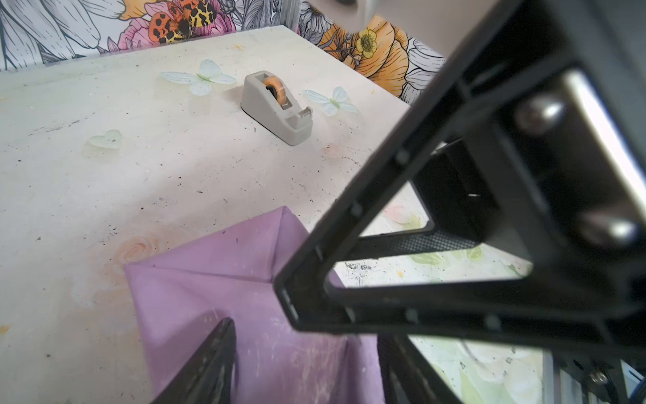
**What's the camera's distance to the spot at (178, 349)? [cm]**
8.8 centimeters

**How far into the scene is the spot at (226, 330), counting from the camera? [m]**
0.085 meters

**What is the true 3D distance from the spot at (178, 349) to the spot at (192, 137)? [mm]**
299 millimeters

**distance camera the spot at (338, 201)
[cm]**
6.2 centimeters

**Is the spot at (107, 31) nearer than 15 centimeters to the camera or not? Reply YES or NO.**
NO

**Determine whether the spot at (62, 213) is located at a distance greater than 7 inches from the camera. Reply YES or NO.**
YES

